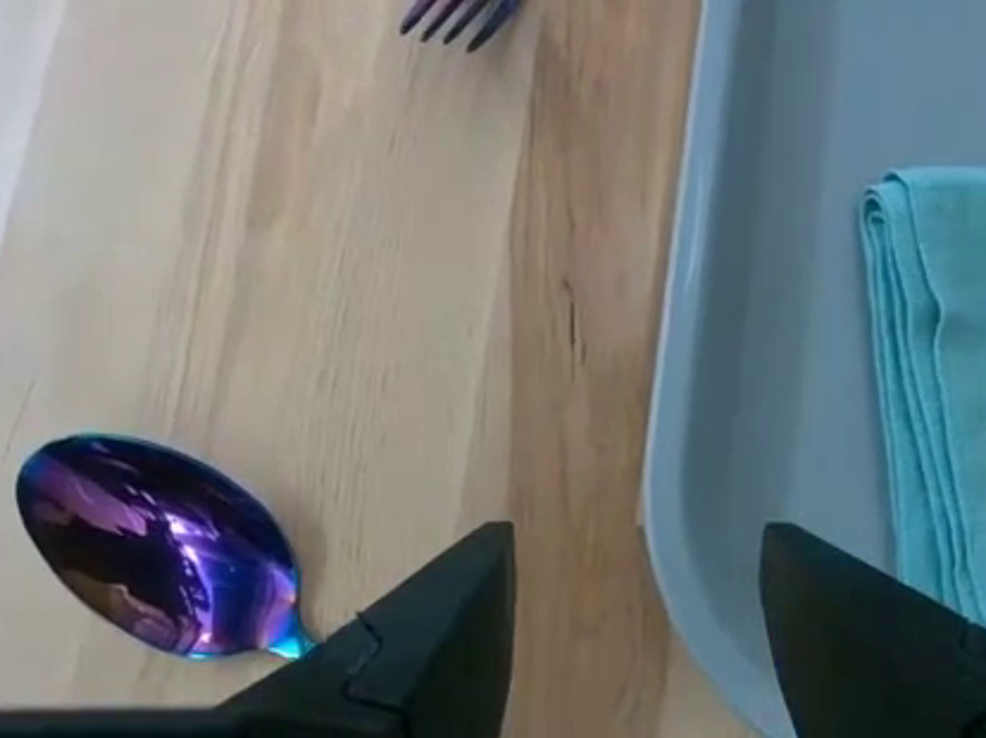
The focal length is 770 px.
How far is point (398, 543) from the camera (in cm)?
19.2
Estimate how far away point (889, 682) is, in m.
0.071
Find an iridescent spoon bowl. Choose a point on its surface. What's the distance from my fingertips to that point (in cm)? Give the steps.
Where the fingertips would meet: pixel (651, 565), depth: about 11.0 cm
Iridescent spoon bowl: pixel (158, 543), depth: about 16.9 cm
Forward = object depth - fingertip depth = 16.9 - 11.0 = 5.9 cm
Right of the fingertips: about -10.3 cm
Down from the fingertips: about 0.6 cm
Distance = sqrt(forward^2 + right^2 + down^2) = sqrt(5.9^2 + (-10.3)^2 + 0.6^2) = 11.9 cm
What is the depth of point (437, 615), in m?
0.076
